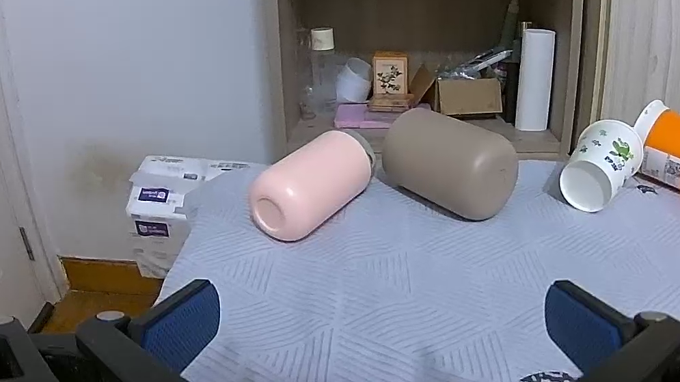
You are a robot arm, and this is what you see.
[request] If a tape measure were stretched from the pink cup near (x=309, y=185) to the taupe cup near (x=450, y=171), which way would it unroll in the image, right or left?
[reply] right
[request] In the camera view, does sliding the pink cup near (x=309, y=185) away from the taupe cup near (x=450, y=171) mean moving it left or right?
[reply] left
